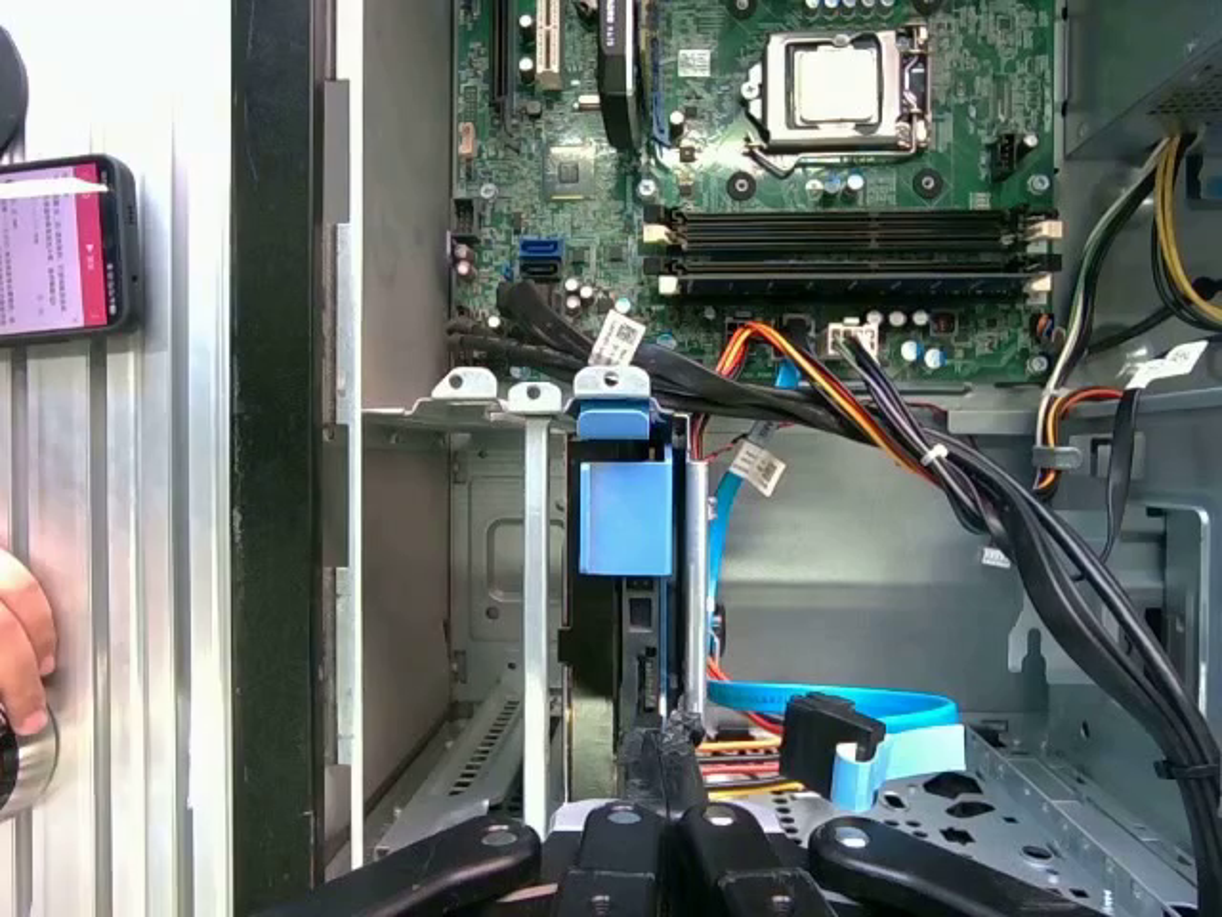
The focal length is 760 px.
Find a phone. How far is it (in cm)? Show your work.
Pixel: (69, 234)
Opposite edges: (60, 159), (73, 336)
Apparent size = sqrt((73 - 60)^2 + (336 - 159)^2) = 177 px
Actual size: about 7.9 cm
Depth = focal length * actual size / apparent size = 760 * 7.9 / 177 = 33.9 cm
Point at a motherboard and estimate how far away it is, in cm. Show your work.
Pixel: (829, 170)
Opposite edges: (453, 191), (1054, 191)
Apparent size = 1054 - 453 = 601 px
Actual size: about 24.5 cm
Depth = focal length * actual size / apparent size = 760 * 24.5 / 601 = 31.0 cm
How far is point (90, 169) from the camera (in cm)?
33.0
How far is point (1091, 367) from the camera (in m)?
0.307
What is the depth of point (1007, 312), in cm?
30.3
